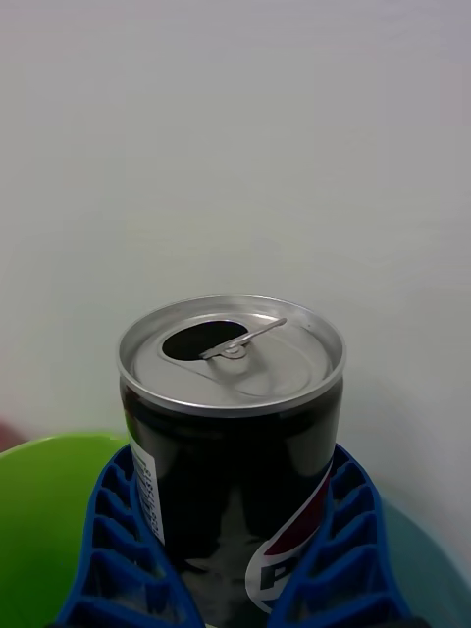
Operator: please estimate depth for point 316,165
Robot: 6.7in
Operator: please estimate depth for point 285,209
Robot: 7.2in
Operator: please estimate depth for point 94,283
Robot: 9.7in
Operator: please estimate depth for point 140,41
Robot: 6.9in
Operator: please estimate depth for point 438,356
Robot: 7.3in
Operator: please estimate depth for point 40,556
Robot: 12.4in
